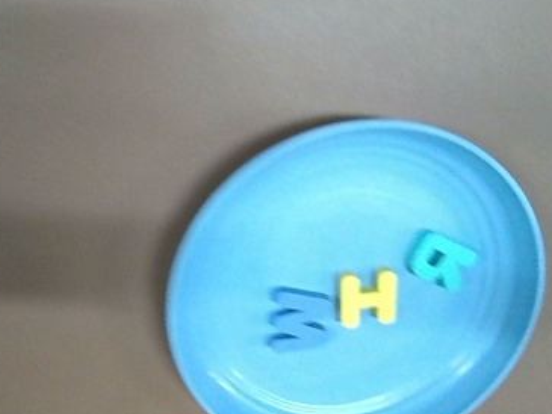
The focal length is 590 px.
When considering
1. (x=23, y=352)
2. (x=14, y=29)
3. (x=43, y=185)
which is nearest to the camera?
(x=14, y=29)

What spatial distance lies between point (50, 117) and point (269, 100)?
105 millimetres

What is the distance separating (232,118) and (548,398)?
0.270m

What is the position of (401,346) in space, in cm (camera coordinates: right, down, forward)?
(7.2, 8.1, 33.9)

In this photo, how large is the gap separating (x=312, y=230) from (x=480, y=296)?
0.106 meters

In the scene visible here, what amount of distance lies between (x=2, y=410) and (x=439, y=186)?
27.4cm

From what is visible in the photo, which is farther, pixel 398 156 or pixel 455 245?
pixel 455 245

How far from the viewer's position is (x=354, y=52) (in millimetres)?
289

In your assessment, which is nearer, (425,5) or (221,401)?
(425,5)

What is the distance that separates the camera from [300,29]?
0.922 feet

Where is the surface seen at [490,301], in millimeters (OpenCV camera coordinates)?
(119, 53, 334)

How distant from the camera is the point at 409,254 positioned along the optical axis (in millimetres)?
321

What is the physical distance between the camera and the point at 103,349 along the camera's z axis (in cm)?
31.6

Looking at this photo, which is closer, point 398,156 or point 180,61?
point 180,61

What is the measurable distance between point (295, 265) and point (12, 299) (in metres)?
0.152

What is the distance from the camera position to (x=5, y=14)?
25.7 centimetres

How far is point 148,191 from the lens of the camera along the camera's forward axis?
11.50 inches

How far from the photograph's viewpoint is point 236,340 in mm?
319

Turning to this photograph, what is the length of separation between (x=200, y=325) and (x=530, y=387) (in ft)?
0.708

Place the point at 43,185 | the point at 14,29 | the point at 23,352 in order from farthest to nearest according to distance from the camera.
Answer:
the point at 23,352, the point at 43,185, the point at 14,29

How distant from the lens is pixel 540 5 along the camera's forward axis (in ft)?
0.975

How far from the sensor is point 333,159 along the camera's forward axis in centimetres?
29.3

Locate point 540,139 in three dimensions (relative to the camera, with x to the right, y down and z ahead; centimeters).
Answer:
(13.6, -3.4, 32.0)
